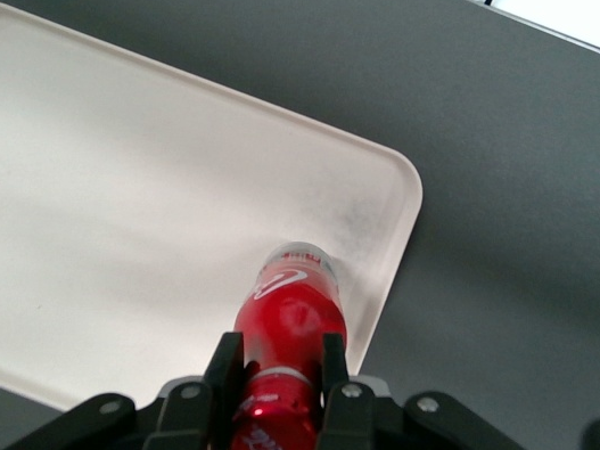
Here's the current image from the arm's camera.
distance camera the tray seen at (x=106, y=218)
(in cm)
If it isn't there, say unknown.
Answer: 33.5 cm
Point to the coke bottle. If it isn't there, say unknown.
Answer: (x=288, y=348)
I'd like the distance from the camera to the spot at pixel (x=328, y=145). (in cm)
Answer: 33.5 cm
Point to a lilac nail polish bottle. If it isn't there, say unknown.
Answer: unknown
